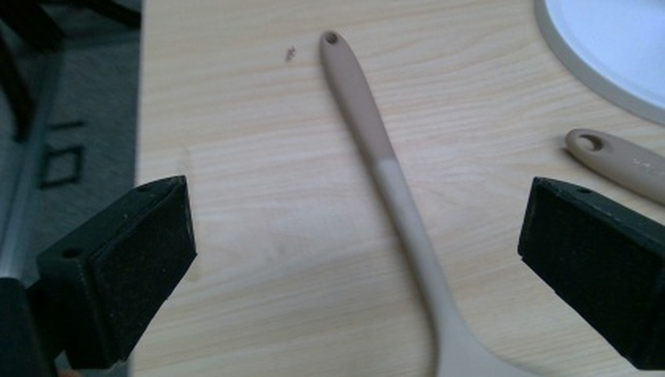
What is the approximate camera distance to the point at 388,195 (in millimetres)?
191

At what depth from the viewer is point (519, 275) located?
0.19 m

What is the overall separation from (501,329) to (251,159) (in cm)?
16.9

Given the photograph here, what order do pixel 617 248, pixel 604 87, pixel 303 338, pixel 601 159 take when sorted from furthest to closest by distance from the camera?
pixel 604 87
pixel 601 159
pixel 303 338
pixel 617 248

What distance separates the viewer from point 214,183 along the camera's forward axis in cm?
20.5

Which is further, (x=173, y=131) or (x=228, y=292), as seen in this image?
(x=173, y=131)

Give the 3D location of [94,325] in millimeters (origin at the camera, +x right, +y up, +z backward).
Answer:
(-41, -24, -58)

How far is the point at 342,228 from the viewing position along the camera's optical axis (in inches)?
7.71

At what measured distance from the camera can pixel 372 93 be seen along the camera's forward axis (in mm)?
225

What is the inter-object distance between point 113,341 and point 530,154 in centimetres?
23.7

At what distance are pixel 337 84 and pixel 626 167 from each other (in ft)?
0.59

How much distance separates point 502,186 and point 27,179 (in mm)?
1150

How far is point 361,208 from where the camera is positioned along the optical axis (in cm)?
20.1

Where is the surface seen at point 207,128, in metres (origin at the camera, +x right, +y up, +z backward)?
(-0.081, 0.040, -0.222)

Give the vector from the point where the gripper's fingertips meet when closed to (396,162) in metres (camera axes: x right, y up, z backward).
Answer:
(0.027, 0.017, -0.087)

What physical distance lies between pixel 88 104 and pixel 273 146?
106.9cm

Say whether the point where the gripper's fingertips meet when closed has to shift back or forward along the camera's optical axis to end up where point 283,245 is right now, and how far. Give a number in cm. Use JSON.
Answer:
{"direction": "forward", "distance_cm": 7.9}

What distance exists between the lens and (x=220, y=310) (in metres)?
0.18

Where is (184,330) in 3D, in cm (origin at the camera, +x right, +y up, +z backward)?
(-7.5, -7.2, -17.1)

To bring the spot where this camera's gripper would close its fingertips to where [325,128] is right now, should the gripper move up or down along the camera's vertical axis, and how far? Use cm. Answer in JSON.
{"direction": "up", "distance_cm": 4.2}

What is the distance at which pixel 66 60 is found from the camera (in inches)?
42.18

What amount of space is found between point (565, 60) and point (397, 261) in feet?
0.66

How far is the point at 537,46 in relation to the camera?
0.854 feet

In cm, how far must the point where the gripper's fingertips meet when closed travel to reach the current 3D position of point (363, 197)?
9.3

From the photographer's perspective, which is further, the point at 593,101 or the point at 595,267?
the point at 593,101

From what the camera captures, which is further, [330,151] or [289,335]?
[330,151]

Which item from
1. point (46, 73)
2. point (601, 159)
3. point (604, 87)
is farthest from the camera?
point (46, 73)
